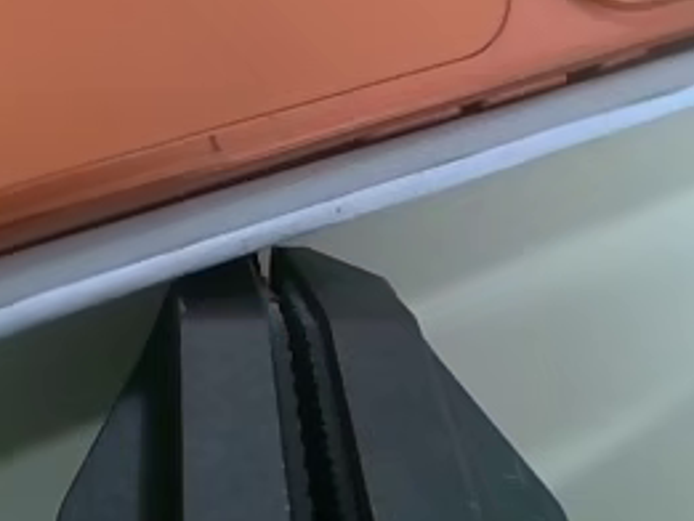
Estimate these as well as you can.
(1) Find the depth of the surface at (498, 285). In inches, please. Round it.
Solution: 5
(2) Please report the distance between the lens and the surface at (283, 115). In inches, please. Round it.
Solution: 3
(3) What's the depth of the surface at (99, 123) in this frame in inches? Round it.
Solution: 3
(4) Given 1.3 inches, is the surface at (413, 341) nearer the camera than that?
Solution: no
(5) Find the distance between the surface at (347, 81) and the surface at (413, 341). In inches, please. Round it.
Solution: 1
